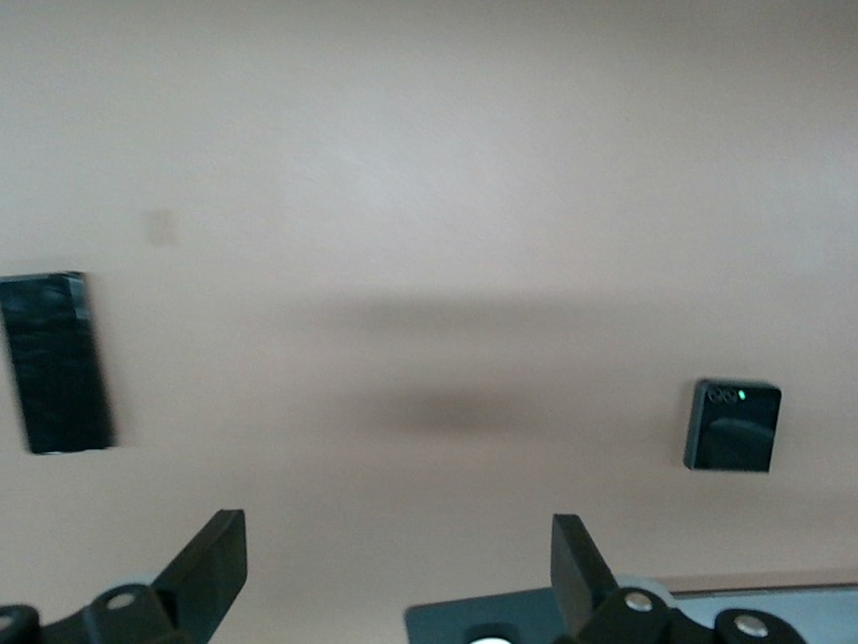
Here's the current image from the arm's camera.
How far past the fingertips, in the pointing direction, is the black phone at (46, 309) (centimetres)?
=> About 28 centimetres, forward only.
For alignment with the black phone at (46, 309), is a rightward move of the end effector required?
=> nope
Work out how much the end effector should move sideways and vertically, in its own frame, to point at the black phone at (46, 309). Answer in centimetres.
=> Move the gripper 32 centimetres to the left and 5 centimetres up.
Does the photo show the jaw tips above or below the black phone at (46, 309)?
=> In the photo, the jaw tips are below the black phone at (46, 309).
